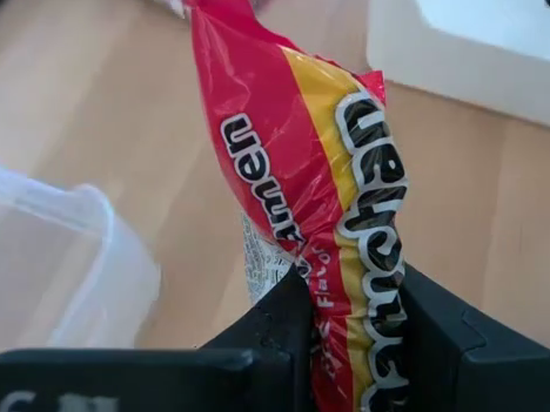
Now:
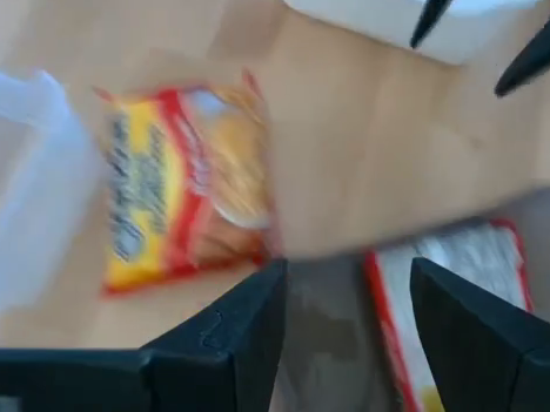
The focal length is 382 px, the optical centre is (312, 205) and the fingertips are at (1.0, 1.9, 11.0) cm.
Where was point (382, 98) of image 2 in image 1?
[504, 181]
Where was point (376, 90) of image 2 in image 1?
[496, 170]
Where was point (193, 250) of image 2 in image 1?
out of view
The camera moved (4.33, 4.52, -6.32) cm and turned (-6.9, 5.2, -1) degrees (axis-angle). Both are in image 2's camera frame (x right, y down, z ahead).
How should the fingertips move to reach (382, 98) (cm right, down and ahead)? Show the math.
In image 1: (504, 181)
Lens distortion: small
Without the rotation = (504, 181) rotated by (6.9, -5.2, 1) degrees = (465, 139)
Shift in x = 465 − 382 = 83 px
Pixels from centre = 465 − 312 = 153 px
Depth = (focal length × move right − pixels from centre × move ahead) / shift = (382 × 4.33 − 153 × (-6.32)) / 83 = (1654.06 − (-966.96)) / 83 = 2621.02 / 83 = 31.6 cm
Right of the camera = (x − centre x) × depth / focal length = (382 − 312) × 31.6 / 382 = 5.8 cm
Down from the camera = (y − centre y) × depth / focal length = (98 − 205) × 31.6 / 382 = -8.9 cm
From the fingertips = (right, down, depth) − fingertips = (5.8, -8.9, 31.6) − (1.0, 1.9, 11.0) = (4.8, -10.8, 20.6) cm
Would the fingertips close on that exact spot? no
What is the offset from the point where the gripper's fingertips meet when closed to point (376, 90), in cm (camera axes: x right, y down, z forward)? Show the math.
In image 1: (496, 170)
Lens distortion: small
Without the rotation = (496, 170) rotated by (6.9, -5.2, 1) degrees = (459, 128)
Shift in x = 459 − 376 = 83 px
Pixels from centre = 459 − 312 = 147 px
Depth = (focal length × move right − pixels from centre × move ahead) / shift = (382 × 4.33 − 147 × (-6.32)) / 83 = (1654.06 − (-929.04)) / 83 = 2583.1 / 83 = 31.1 cm
Right of the camera = (x − centre x) × depth / focal length = (376 − 312) × 31.1 / 382 = 5.2 cm
Down from the camera = (y − centre y) × depth / focal length = (90 − 205) × 31.1 / 382 = -9.4 cm
From the fingertips = (right, down, depth) − fingertips = (5.2, -9.4, 31.1) − (1.0, 1.9, 11.0) = (4.2, -11.3, 20.1) cm
Would the fingertips close on that exact spot? no
